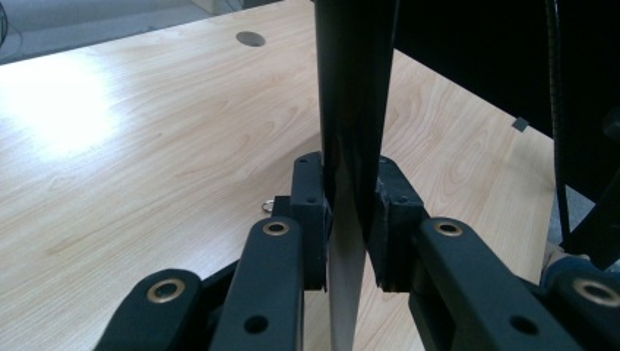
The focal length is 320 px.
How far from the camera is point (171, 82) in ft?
1.334

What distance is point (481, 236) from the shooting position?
366mm

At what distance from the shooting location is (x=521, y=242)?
1.234 feet

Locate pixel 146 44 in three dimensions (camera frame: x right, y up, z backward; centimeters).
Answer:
(-23.1, 18.6, -44.7)

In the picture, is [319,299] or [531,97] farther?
[531,97]

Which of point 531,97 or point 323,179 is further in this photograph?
point 531,97

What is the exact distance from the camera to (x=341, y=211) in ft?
0.304

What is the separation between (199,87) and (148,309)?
40.2 centimetres

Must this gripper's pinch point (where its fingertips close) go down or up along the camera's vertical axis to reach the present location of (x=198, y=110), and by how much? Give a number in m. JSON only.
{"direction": "up", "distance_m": 0.081}

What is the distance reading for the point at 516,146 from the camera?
20.29 inches

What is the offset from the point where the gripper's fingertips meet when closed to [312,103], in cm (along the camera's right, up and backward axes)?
(-0.7, 10.5, -34.0)

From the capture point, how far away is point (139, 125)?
34.6cm

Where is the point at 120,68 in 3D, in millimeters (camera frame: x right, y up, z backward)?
(-240, 137, -400)

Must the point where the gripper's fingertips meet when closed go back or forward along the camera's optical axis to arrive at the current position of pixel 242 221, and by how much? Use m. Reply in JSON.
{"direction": "forward", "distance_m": 0.188}

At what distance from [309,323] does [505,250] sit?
0.250m

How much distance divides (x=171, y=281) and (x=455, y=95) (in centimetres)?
61.3

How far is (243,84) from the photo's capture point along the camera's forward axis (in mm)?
442

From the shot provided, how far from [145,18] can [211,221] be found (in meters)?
1.875

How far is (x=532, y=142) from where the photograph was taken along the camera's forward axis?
21.18 inches

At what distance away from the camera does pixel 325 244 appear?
3.27 inches

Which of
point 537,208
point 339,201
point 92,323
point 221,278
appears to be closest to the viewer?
point 221,278

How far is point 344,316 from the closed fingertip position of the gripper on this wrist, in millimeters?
59

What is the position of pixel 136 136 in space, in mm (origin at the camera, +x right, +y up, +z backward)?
(-184, 41, -335)

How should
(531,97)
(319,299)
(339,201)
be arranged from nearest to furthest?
(339,201) → (319,299) → (531,97)

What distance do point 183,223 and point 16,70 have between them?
27.7 centimetres

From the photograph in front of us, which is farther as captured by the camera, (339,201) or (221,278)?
(339,201)

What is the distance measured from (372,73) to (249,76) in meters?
0.419
